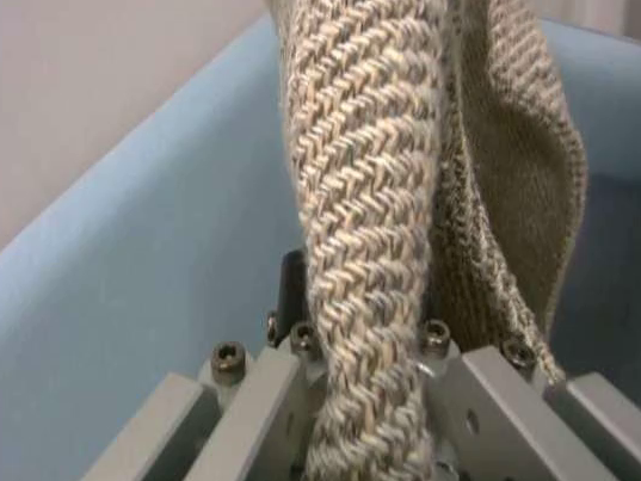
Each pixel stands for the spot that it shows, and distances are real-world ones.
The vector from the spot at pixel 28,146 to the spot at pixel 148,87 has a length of 182 millimeters.
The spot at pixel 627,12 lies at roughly 922 millimeters from the camera.
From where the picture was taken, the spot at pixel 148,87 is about 607 millimeters away.
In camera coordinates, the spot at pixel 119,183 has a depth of 506 millimeters.
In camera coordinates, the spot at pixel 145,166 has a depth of 525 millimeters.
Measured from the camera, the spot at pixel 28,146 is 497 millimeters away.
